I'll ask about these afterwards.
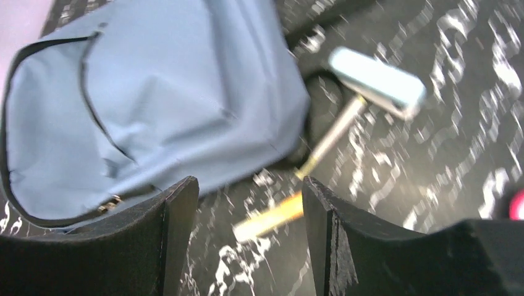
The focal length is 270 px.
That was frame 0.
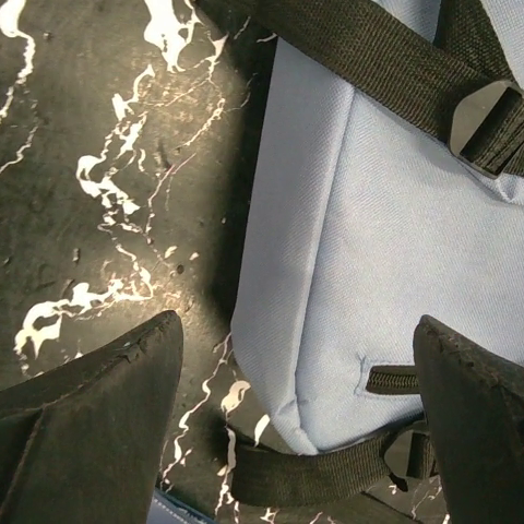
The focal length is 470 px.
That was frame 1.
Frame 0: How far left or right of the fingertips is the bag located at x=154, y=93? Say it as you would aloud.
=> Left by ninety-eight millimetres
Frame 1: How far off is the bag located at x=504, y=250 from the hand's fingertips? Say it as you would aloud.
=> One hundred nineteen millimetres
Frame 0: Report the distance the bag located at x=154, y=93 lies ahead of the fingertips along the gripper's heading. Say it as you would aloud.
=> One hundred thirty-four millimetres
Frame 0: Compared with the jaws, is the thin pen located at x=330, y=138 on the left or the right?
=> Right
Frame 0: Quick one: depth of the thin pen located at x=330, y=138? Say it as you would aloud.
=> Three hundred twenty-seven millimetres
